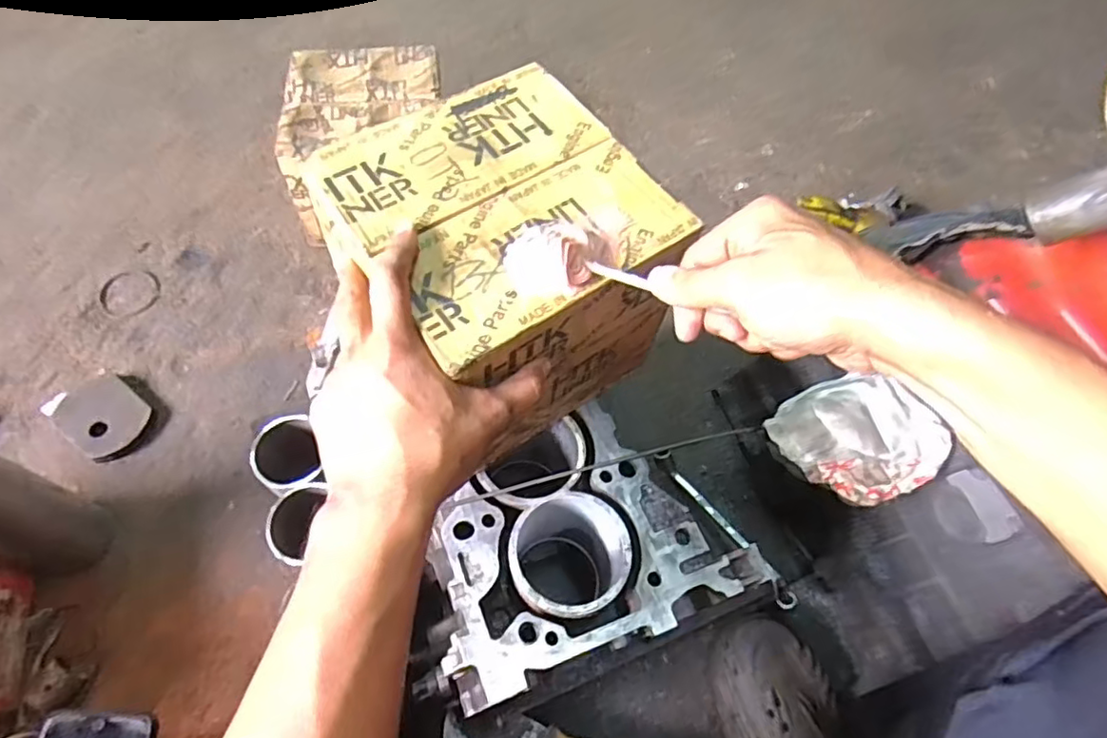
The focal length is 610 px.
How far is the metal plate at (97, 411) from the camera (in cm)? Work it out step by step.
Endpoints: (62, 391), (122, 454)
True span ≈ 10.8 cm
Span in pixels = √((122 - 62)² + (454 - 391)²) = 87 px
Depth = focal length · true span / span in pixels = 610 · 10.8 / 87 = 75.7 cm
